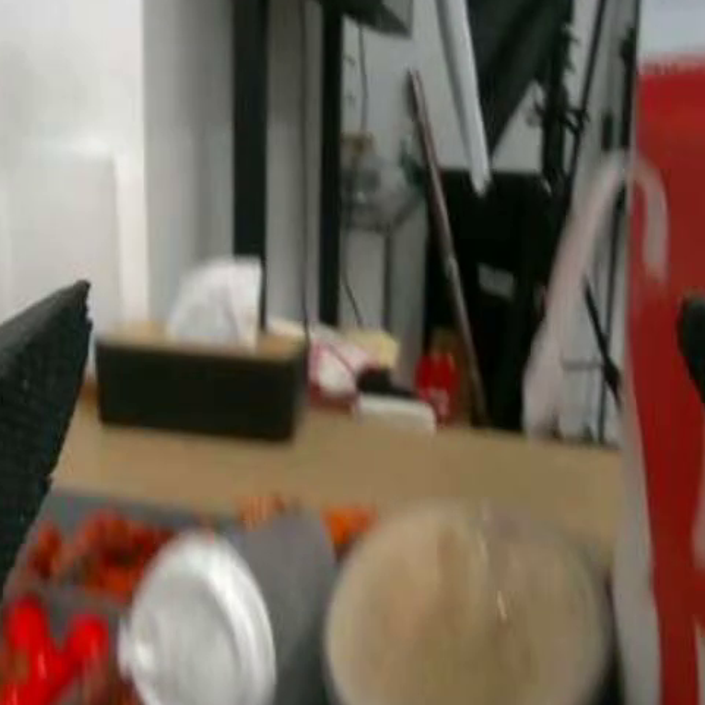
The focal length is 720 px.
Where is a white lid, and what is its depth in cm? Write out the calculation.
Pixel: (195, 638)
Edges: (137, 688), (265, 611)
Apparent span = sqrt((265 - 137)^2 + (688 - 611)^2) = 149 px
Real span ≈ 8.4 cm
Depth = focal length * real span / apparent span = 720 * 8.4 / 149 = 40.6 cm
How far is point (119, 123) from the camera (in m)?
0.878
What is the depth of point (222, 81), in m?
1.063
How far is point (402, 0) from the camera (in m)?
1.494
